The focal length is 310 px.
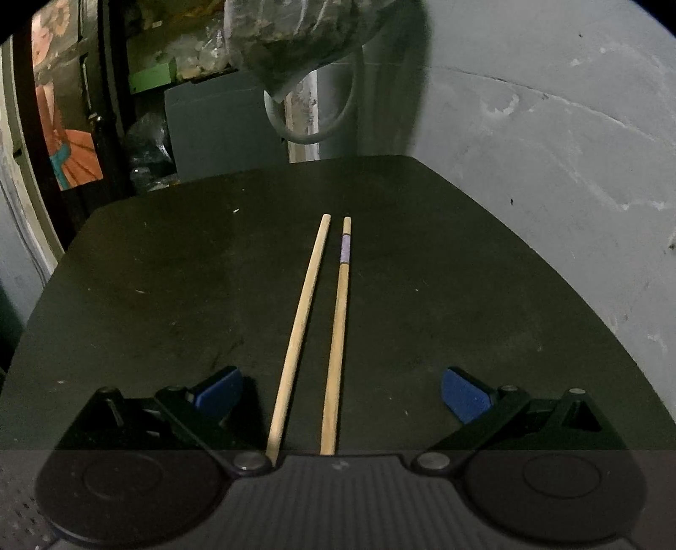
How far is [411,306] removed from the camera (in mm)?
200

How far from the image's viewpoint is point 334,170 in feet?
1.245

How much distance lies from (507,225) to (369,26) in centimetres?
28.4

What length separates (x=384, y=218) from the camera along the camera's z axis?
284 millimetres

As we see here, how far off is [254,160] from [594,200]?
1.003 m

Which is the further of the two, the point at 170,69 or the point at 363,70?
the point at 170,69

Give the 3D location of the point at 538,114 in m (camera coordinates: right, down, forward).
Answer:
(0.170, -0.156, 0.202)

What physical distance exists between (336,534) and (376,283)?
187 millimetres

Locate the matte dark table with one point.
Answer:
[169, 296]

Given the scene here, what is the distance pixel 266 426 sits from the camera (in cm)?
14.0

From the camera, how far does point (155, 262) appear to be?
9.43 inches

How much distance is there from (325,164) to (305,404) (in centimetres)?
33.5

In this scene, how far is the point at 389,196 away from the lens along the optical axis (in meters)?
0.320

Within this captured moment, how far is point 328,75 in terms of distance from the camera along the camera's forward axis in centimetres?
50.5

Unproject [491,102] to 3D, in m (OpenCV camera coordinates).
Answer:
(0.150, -0.195, 0.252)

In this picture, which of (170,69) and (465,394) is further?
(170,69)

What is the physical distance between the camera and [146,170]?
1231 mm

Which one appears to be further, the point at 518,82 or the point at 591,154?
the point at 518,82
